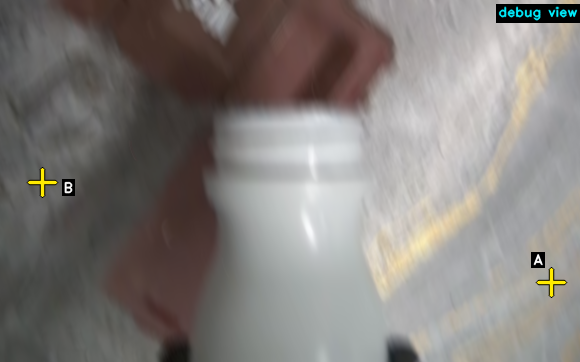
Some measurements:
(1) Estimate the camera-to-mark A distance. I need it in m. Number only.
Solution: 0.154
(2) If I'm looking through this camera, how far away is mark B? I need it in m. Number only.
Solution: 0.140
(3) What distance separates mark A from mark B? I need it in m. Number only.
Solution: 0.149
